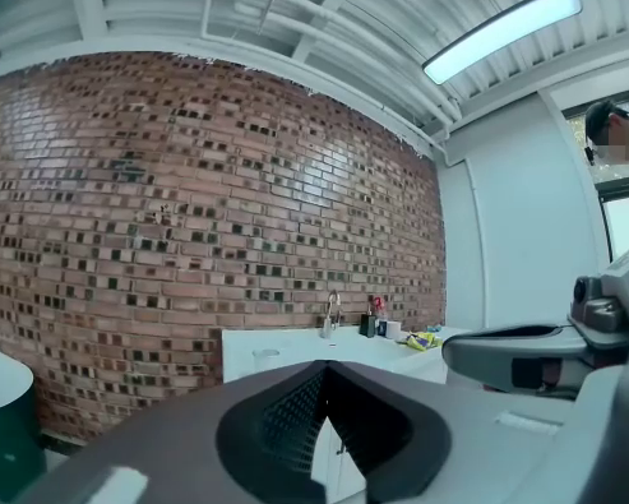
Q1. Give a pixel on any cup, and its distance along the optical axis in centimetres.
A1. [266, 356], 47 cm

